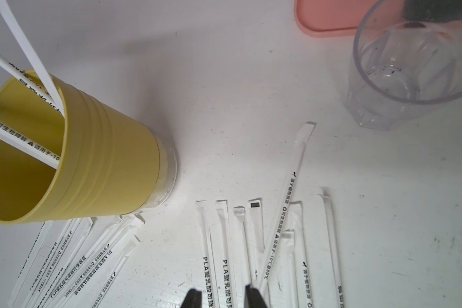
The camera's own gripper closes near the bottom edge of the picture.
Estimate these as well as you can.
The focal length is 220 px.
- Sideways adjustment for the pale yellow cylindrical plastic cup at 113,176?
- Left: 3.8 in.
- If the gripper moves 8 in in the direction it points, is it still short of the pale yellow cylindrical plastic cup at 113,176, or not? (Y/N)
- N.
